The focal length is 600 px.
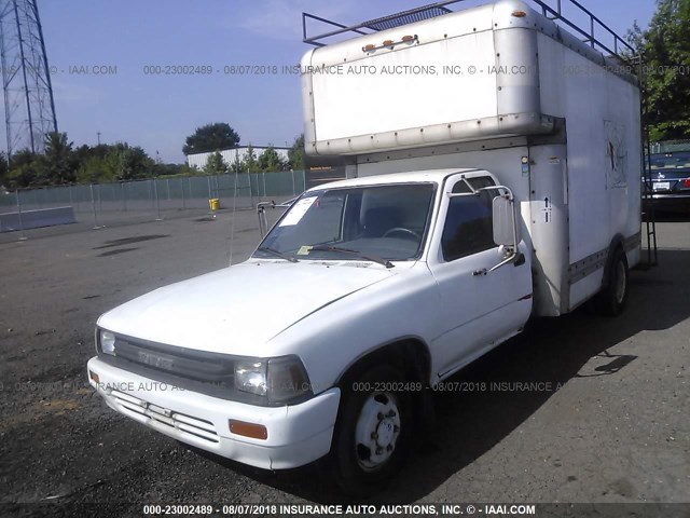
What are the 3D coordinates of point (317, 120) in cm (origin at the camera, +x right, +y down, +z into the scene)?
(-27, -138, 600)

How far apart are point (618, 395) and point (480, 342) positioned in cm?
128

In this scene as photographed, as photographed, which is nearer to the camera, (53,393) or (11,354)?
(53,393)

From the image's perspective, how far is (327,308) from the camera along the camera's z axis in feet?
10.8

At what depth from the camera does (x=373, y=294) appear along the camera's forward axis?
352 cm

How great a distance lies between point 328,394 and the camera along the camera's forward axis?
3.07m

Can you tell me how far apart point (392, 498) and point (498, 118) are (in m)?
2.98

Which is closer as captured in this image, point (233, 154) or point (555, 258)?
point (555, 258)

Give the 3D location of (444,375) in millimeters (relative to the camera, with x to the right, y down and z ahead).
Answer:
(671, 779, 4062)

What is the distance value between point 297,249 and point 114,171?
195ft

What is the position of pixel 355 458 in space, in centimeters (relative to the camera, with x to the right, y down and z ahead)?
(6, 109, 331)

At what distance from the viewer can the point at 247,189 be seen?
36.2 metres

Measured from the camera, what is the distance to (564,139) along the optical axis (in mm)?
5195

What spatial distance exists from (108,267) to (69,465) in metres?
9.46

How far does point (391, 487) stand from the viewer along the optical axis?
3564 millimetres

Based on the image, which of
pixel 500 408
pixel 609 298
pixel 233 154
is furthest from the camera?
pixel 233 154

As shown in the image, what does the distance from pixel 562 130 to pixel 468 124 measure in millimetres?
870

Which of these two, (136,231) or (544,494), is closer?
(544,494)

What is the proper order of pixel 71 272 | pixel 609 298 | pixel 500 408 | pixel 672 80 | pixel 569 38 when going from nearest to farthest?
pixel 500 408
pixel 569 38
pixel 609 298
pixel 71 272
pixel 672 80

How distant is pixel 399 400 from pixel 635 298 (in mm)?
5465

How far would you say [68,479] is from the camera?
379 cm

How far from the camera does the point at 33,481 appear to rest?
3.79 meters

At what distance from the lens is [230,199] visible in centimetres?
3653
